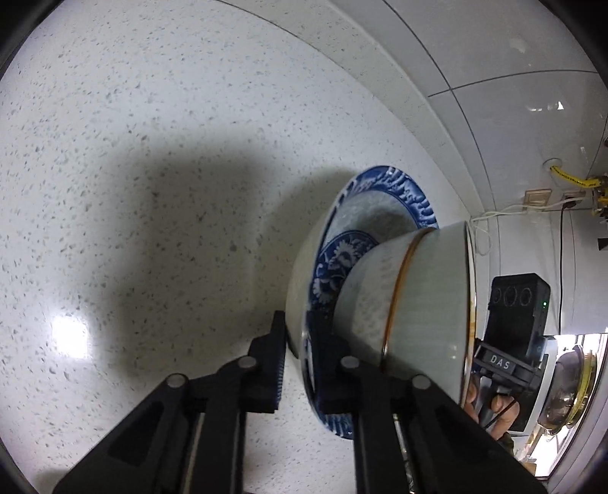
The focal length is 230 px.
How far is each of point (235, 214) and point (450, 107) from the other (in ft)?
1.009

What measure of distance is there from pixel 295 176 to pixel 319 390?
0.118 meters

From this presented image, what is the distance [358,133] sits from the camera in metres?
0.183

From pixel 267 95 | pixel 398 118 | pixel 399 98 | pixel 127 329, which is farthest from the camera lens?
pixel 398 118

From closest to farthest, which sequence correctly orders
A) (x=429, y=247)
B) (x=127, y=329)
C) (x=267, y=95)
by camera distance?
(x=127, y=329)
(x=429, y=247)
(x=267, y=95)

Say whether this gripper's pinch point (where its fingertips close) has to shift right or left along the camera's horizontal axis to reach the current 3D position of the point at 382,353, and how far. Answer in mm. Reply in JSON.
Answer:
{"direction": "right", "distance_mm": 35}

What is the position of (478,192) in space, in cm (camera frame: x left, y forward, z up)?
(-43.3, 42.9, 15.3)

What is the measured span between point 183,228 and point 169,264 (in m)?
0.017

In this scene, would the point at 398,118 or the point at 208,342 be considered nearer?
the point at 208,342

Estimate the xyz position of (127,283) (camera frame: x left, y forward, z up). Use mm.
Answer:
(75, 79, -12)

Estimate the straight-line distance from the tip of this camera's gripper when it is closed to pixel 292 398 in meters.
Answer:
0.059

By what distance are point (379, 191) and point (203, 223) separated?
0.341ft

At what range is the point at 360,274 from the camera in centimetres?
11.8

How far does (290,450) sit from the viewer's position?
5.09 inches

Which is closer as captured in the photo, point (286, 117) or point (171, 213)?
point (171, 213)

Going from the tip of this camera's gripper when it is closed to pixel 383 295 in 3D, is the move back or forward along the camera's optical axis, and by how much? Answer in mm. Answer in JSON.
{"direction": "back", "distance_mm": 32}

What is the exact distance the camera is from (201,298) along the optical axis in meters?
0.102

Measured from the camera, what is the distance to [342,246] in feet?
0.483

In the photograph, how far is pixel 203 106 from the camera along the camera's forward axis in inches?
3.88

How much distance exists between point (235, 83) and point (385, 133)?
0.173m

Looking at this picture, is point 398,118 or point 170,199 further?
point 398,118

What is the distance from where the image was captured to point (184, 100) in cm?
9.1

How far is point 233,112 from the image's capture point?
11.0cm

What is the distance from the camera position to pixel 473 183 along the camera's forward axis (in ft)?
1.294

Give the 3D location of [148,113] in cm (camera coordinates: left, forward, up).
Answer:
(7.5, 8.0, 7.0)

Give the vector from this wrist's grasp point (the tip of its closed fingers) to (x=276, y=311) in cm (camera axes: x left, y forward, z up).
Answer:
(1.2, -1.4, 0.6)

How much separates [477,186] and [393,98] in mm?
350
